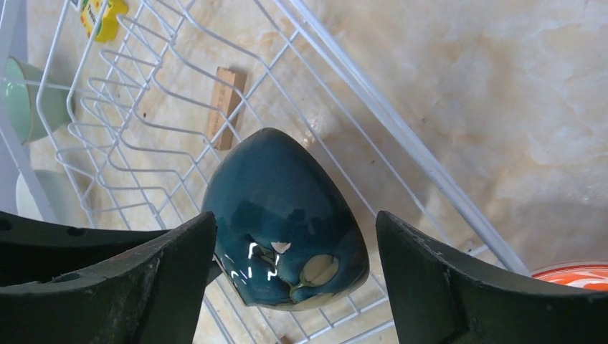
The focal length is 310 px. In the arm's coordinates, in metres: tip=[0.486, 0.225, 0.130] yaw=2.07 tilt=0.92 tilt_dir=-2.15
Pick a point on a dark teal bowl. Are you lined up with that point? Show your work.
Dark teal bowl: pixel (292, 258)
Spot straight below the gripper: (298, 216)
Error right in the picture ≈ -0.002 m
Error up in the picture ≈ -0.021 m
Picture right, in the arm's axes = (cos(yaw), sin(yaw)) = (cos(2.07), sin(2.07)) = (-0.479, 0.878)
Picture up, in the arm's axes = (-sin(yaw), cos(yaw)) = (-0.878, -0.479)
Move = error right × picture right + error up × picture up = -0.002 × (-0.479, 0.878) + (-0.021) × (-0.878, -0.479) = (0.019, 0.008) m
Target = tip + move = (0.486, 0.225) + (0.019, 0.008) = (0.505, 0.233) m
Length of the move = √(0.019² + 0.008²) = 0.021 m
Lined up (within 0.02 m)? 0.021 ≥ 0.02, so no
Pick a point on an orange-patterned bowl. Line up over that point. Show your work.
Orange-patterned bowl: pixel (583, 275)
Spot straight below the gripper: (298, 216)
Error right in the picture ≈ 0.119 m
Error up in the picture ≈ -0.025 m
Picture right, in the arm's axes = (cos(yaw), sin(yaw)) = (cos(2.07), sin(2.07)) = (-0.479, 0.878)
Picture up, in the arm's axes = (-sin(yaw), cos(yaw)) = (-0.878, -0.479)
Move = error right × picture right + error up × picture up = 0.119 × (-0.479, 0.878) + (-0.025) × (-0.878, -0.479) = (-0.035, 0.116) m
Target = tip + move = (0.486, 0.225) + (-0.035, 0.116) = (0.451, 0.341) m
Length of the move = √((-0.035)² + 0.116²) = 0.121 m
Lined up before the move (within 0.02 m)? 0.121 ≥ 0.02, so no
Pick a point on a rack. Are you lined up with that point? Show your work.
Rack: pixel (135, 155)
Spot straight below the gripper: (298, 216)
Error right in the picture ≈ -0.314 m
Error up in the picture ≈ 0.020 m
Picture right, in the arm's axes = (cos(yaw), sin(yaw)) = (cos(2.07), sin(2.07)) = (-0.479, 0.878)
Picture up, in the arm's axes = (-sin(yaw), cos(yaw)) = (-0.878, -0.479)
Move = error right × picture right + error up × picture up = -0.314 × (-0.479, 0.878) + 0.020 × (-0.878, -0.479) = (0.133, -0.285) m
Target = tip + move = (0.486, 0.225) + (0.133, -0.285) = (0.619, -0.060) m
Length of the move = √(0.133² + (-0.285)²) = 0.315 m
Lined up (within 0.02 m)? 0.315 ≥ 0.02, so no
